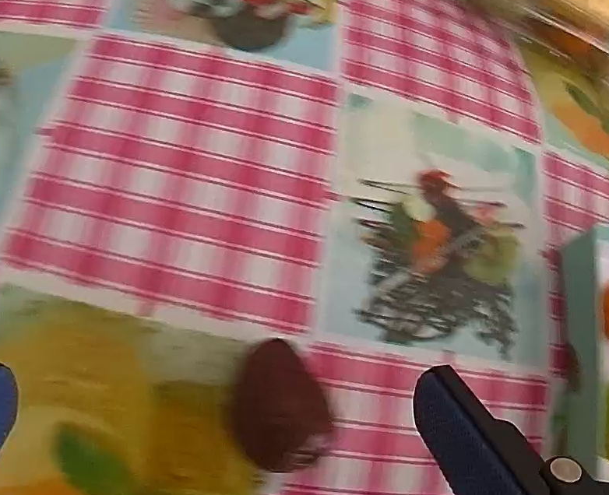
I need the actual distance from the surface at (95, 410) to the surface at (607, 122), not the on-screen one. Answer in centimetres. 35.2 centimetres.
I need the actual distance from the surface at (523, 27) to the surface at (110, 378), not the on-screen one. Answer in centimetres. 33.8 centimetres.
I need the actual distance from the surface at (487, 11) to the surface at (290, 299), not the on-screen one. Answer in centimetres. 24.9 centimetres.
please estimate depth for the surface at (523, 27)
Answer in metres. 0.295 metres.
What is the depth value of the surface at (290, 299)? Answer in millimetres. 184 millimetres.
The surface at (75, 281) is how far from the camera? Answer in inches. 6.4 inches.
